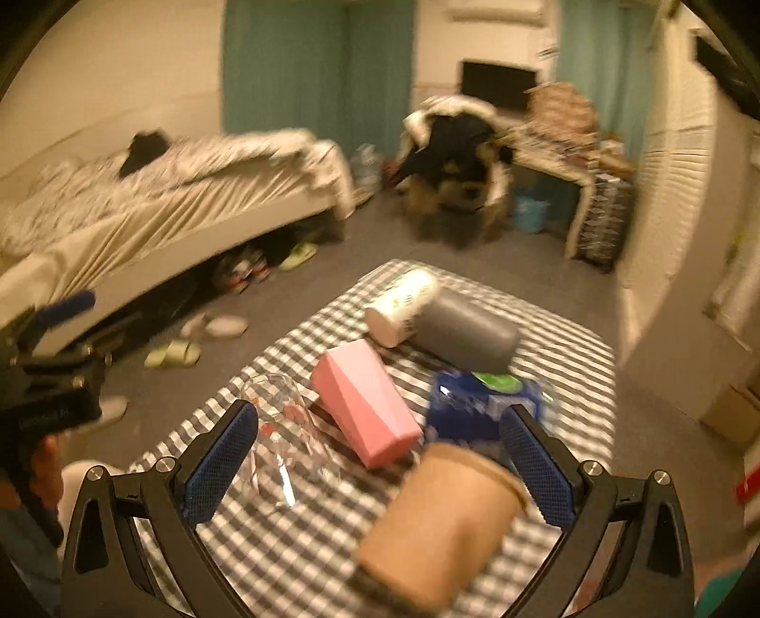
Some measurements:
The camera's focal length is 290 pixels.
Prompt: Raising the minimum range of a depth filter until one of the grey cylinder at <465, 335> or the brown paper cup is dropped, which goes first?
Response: the brown paper cup

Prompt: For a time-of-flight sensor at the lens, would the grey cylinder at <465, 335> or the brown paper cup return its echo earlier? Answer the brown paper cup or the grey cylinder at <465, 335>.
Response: the brown paper cup

